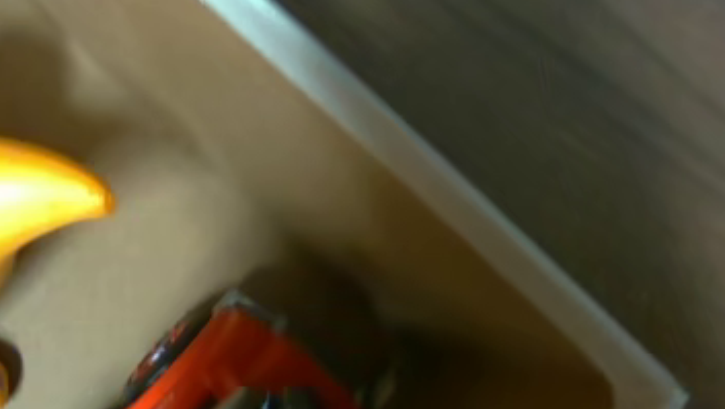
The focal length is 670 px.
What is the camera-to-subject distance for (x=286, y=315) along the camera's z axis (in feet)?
0.655

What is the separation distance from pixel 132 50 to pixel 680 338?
8.24 inches

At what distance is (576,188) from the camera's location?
0.246m

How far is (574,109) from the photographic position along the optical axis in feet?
0.822

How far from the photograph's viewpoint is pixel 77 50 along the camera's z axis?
19.0 centimetres

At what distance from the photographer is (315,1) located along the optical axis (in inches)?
8.74

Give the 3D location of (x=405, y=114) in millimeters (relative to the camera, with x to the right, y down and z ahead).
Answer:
(14, -30, 227)

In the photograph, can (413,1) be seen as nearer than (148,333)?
No

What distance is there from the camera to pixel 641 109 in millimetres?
261

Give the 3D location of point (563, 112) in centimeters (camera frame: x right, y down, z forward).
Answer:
(7.1, -3.3, 24.9)

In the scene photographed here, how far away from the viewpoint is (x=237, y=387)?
0.148 metres

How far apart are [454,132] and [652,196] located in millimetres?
79

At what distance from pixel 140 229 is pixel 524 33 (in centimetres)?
15.2

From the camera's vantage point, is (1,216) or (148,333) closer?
(1,216)

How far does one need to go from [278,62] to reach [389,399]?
12.3 centimetres

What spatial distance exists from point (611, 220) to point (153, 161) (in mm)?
160

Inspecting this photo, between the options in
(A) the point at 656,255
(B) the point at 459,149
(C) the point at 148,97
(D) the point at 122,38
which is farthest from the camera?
(A) the point at 656,255

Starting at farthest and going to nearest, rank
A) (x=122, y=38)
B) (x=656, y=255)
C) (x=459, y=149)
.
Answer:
(x=656, y=255), (x=459, y=149), (x=122, y=38)

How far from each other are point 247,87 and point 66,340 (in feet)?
0.322

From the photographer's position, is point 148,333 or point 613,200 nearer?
point 148,333

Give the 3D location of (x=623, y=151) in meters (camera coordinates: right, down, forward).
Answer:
(0.093, -0.019, 0.255)

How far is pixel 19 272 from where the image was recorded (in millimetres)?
176

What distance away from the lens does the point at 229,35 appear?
0.116m
